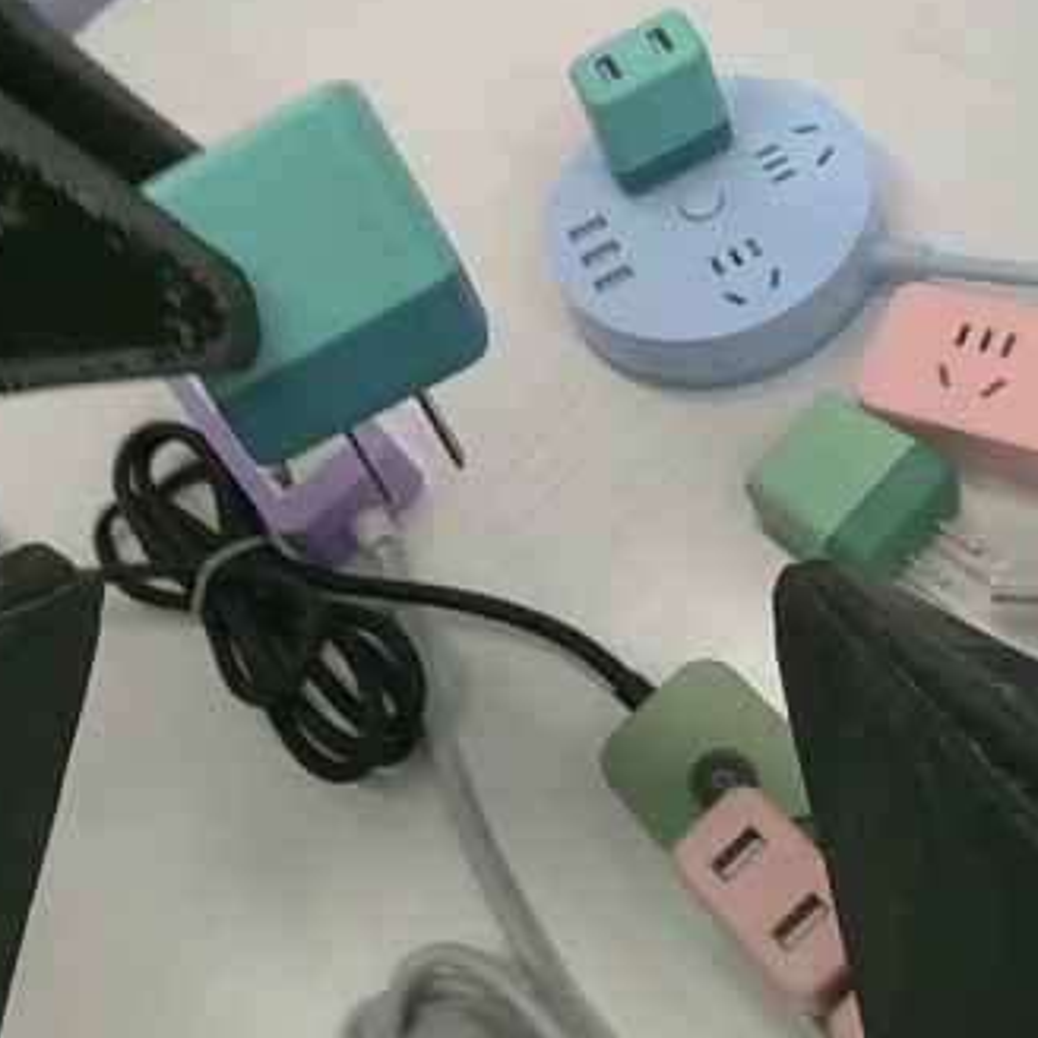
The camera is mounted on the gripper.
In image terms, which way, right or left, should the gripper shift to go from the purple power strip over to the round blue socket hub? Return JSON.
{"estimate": "right"}
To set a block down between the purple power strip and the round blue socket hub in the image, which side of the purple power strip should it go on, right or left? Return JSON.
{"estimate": "right"}
